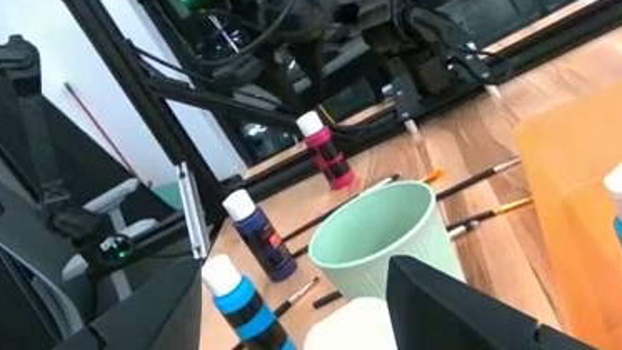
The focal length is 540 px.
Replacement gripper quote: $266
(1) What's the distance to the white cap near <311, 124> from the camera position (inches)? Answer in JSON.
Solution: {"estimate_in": 26.5}
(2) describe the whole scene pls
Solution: A tilted view of a wood-grain table holding white-capped bottles in pink, dark blue and light blue, plus several brushes around a mint green cup. An orange tray sits on the right and black gripper fingers show at the bottom. Behind the table are a black metal frame, cables and what looks like an office chair.
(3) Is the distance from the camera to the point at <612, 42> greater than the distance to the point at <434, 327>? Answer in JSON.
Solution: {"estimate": true}
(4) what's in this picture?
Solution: A wooden tabletop with paint bottles, brushes, a pale green cup and an orange tray, with dark gripper fingers in the foreground.
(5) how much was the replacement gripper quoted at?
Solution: $266
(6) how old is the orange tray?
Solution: Can't tell from the photo.
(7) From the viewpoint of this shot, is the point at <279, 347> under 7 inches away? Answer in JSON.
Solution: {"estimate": false}
